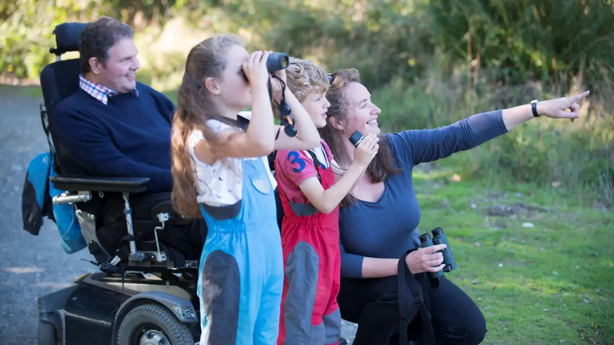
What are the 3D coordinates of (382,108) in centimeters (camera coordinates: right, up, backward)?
(97, 84, -854)

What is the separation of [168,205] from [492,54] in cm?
592

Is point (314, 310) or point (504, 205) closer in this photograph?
point (314, 310)

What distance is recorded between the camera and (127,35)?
376 cm

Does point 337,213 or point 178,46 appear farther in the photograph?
point 178,46

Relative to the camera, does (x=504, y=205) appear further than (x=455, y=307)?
Yes

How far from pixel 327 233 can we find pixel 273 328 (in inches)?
20.2

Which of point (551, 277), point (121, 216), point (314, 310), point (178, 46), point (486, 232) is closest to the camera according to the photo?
point (314, 310)

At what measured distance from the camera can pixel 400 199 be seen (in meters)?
3.00

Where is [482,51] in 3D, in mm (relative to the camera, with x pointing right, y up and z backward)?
(2134, 1471, -7996)

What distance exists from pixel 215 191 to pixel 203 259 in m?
0.27

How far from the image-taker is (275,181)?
102 inches

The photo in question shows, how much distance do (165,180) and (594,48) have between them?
5492 millimetres

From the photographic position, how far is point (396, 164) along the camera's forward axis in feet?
10.1

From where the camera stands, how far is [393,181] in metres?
3.04

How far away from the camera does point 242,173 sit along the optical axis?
7.77 ft

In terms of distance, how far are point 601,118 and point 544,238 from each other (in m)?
2.22

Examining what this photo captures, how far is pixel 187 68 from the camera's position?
2.37 metres

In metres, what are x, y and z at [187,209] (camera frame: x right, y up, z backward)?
(-0.44, -0.14, -2.44)

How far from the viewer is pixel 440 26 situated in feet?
27.0

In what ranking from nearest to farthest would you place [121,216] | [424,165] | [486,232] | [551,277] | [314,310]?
[314,310]
[121,216]
[551,277]
[486,232]
[424,165]

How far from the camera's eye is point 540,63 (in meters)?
7.53

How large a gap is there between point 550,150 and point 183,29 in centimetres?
923
